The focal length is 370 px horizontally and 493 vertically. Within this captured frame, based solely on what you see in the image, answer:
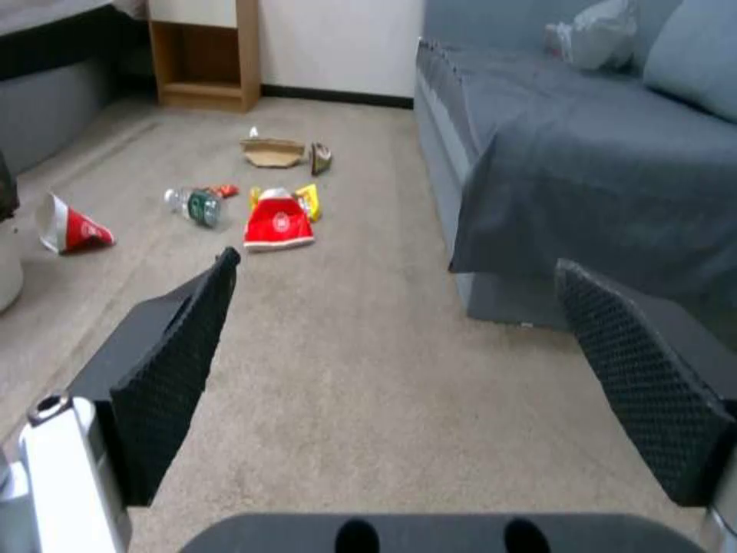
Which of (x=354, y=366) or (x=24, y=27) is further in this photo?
(x=24, y=27)

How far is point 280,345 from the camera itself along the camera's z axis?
0.619 meters

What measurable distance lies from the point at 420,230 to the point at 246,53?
1158 millimetres

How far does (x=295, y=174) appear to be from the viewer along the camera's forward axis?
1.197 meters

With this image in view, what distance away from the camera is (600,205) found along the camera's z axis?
0.569 m

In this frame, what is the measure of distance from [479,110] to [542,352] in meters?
0.328

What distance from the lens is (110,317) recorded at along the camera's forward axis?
656 millimetres

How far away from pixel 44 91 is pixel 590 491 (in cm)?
158.1

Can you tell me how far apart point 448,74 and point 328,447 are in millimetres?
732

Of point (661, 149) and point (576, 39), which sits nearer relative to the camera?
point (661, 149)

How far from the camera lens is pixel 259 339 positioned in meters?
0.626

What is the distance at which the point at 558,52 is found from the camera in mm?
1273

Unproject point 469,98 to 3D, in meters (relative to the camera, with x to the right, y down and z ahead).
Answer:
(0.192, -0.253, 0.707)

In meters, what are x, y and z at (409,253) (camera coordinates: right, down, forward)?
(0.095, -0.040, 0.874)

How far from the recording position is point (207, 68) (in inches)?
69.31

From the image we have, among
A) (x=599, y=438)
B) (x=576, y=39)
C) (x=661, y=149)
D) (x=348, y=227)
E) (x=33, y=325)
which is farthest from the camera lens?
(x=576, y=39)

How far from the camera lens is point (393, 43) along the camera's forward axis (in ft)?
5.992

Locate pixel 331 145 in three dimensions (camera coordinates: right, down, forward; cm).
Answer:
(-14.4, -37.1, 141.5)

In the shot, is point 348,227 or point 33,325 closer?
point 33,325

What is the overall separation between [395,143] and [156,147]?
0.877 m

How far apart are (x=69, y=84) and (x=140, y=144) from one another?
0.268 m

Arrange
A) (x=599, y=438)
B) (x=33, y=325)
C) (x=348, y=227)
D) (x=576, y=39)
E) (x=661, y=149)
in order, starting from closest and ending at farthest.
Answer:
(x=599, y=438)
(x=661, y=149)
(x=33, y=325)
(x=348, y=227)
(x=576, y=39)

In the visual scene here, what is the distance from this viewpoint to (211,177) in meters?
1.137
